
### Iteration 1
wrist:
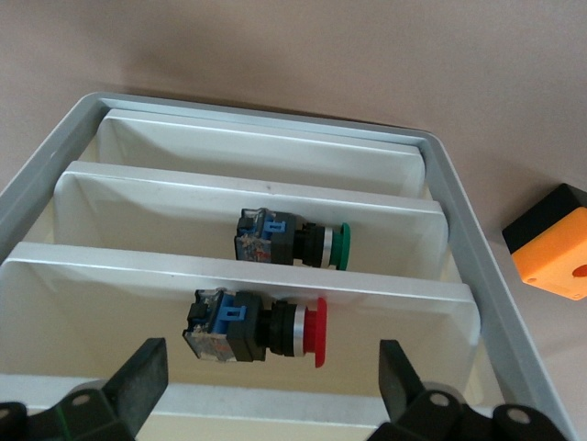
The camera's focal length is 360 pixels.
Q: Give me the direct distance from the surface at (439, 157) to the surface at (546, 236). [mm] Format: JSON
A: {"answer_mm": 144}
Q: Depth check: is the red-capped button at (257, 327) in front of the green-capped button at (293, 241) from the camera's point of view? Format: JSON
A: {"answer": true}
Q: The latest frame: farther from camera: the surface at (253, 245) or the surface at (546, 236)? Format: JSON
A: {"answer": "surface at (546, 236)"}
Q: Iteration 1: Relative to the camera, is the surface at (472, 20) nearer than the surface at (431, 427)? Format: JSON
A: {"answer": false}

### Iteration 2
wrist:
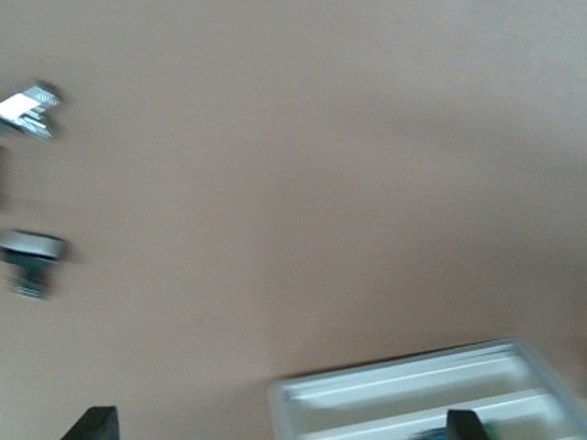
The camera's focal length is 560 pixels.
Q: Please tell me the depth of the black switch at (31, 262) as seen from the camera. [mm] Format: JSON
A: {"answer_mm": 510}
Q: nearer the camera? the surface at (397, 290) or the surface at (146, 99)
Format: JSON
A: {"answer": "surface at (146, 99)"}
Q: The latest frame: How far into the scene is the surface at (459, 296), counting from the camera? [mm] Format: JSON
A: {"answer_mm": 601}
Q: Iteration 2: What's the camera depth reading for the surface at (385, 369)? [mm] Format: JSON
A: {"answer_mm": 611}
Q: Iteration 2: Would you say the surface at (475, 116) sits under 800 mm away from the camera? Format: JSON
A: {"answer": true}
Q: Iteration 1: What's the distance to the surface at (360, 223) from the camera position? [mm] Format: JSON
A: {"answer_mm": 252}
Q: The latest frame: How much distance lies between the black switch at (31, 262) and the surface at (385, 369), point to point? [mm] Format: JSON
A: {"answer_mm": 374}
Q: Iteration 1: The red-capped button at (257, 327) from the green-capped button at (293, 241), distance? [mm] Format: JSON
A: {"answer_mm": 65}
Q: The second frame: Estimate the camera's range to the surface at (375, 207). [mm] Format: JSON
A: {"answer_mm": 552}
